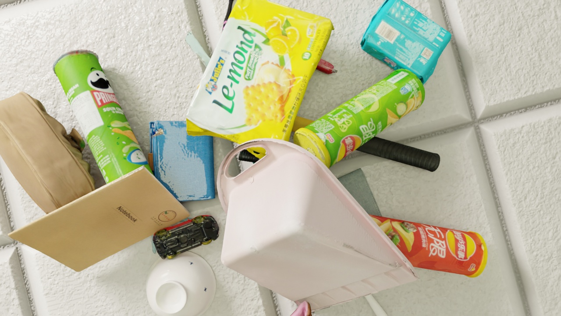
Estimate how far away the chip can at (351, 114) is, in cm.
60.4
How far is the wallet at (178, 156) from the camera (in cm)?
66.0
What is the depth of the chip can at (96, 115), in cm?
62.9
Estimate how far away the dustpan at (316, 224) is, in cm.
58.6
